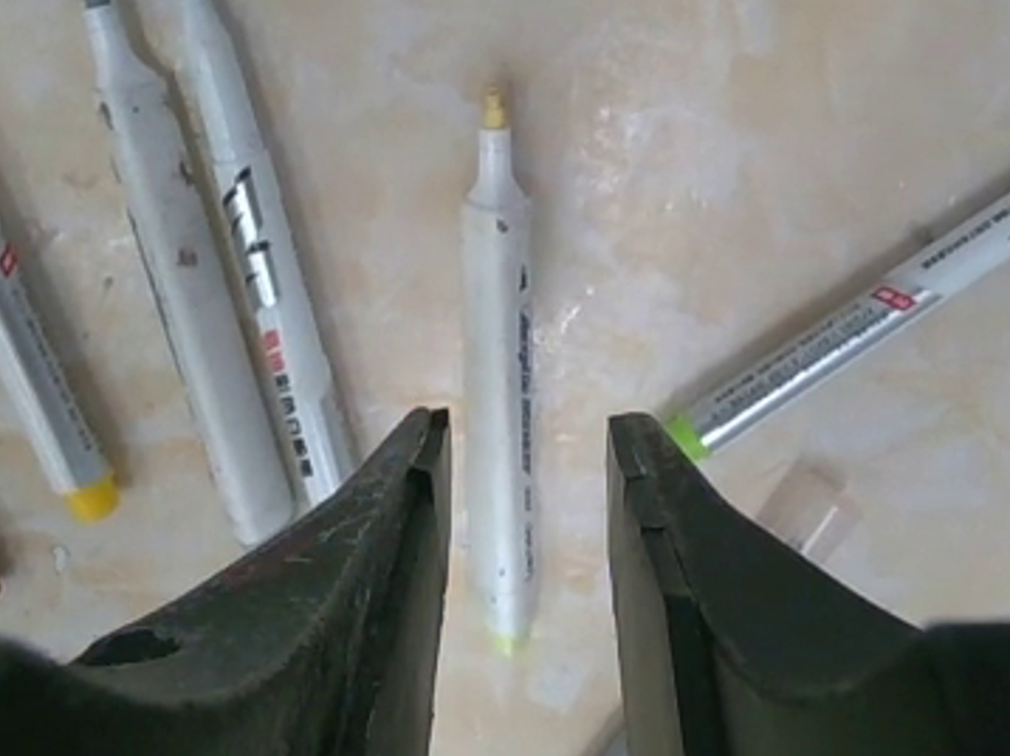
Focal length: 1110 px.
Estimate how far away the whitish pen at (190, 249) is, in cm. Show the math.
Actual size ≈ 1.3 cm
Endpoints: (144, 264), (216, 241)
Apparent size = √((216 − 144)² + (264 − 241)²) = 76 px
Distance = focal length × actual size / apparent size = 1110 × 1.3 / 76 = 19.0 cm
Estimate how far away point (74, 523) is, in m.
0.215
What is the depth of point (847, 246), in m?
0.213
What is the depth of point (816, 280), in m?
0.215
